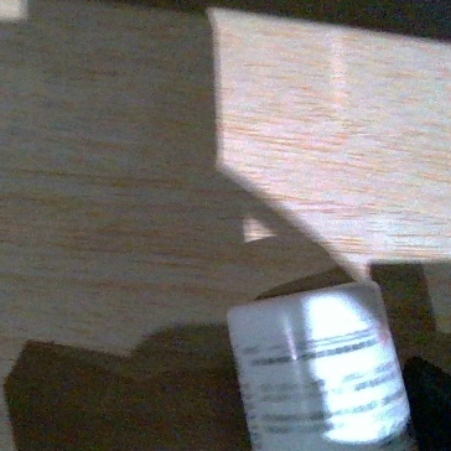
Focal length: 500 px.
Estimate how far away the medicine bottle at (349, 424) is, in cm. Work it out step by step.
Physical span ≈ 2.9 cm
Endpoints: (251, 441), (410, 415)
Span in pixels = √((410 − 251)² + (441 − 415)²) = 161 px
Depth = focal length × physical span / span in pixels = 500 × 2.9 / 161 = 9.0 cm
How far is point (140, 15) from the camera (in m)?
0.115
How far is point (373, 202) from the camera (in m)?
0.113
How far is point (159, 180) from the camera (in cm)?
11.1
